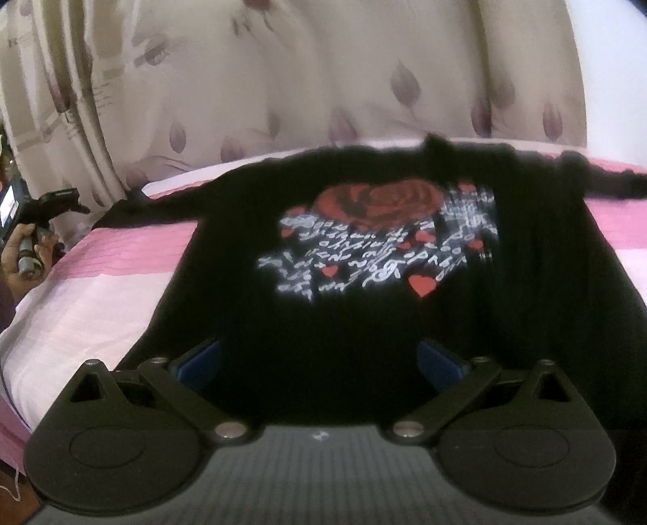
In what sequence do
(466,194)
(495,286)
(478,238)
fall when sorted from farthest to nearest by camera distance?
1. (466,194)
2. (478,238)
3. (495,286)

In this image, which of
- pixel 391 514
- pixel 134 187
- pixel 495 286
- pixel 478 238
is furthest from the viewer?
pixel 134 187

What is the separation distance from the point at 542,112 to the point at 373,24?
1.191ft

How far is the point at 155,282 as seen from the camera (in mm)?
296

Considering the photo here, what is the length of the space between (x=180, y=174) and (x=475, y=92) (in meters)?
0.643

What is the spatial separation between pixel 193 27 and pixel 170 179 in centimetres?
35.3

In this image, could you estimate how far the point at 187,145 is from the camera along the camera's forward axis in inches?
22.70

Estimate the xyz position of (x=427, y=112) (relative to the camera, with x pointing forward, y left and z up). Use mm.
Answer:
(481, -201, 303)

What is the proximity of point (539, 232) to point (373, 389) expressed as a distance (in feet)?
0.668

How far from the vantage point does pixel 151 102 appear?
518 millimetres

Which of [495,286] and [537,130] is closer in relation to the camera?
[495,286]

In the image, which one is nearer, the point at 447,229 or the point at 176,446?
the point at 176,446

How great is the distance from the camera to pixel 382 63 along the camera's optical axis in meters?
0.436

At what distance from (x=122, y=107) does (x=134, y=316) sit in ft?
1.893

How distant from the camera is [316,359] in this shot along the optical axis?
6.91 inches

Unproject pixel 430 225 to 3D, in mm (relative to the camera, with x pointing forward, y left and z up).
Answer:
(256, -100, 44)

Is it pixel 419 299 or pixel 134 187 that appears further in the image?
pixel 134 187

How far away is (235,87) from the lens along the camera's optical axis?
0.494 meters

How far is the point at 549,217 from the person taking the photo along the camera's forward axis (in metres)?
0.228

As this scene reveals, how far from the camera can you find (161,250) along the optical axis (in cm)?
35.7

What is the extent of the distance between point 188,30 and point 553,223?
68.3cm

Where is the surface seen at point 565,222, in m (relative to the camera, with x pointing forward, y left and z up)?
(0.217, -0.237, 0.051)

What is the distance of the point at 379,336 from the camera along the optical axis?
0.178 m
